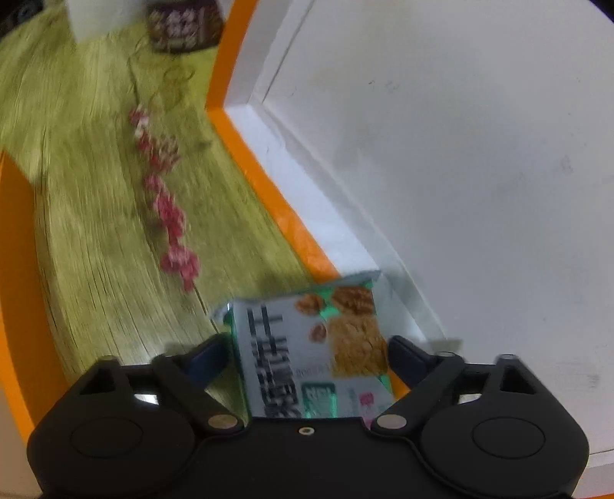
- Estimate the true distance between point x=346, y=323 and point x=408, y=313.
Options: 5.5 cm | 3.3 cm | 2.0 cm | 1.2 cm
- 5.5 cm
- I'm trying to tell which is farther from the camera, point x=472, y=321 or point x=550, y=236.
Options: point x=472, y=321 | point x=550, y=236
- point x=472, y=321
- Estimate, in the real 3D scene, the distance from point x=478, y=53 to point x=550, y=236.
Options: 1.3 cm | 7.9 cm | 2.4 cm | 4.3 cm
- 7.9 cm
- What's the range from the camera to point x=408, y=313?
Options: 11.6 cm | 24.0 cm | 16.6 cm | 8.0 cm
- 16.6 cm
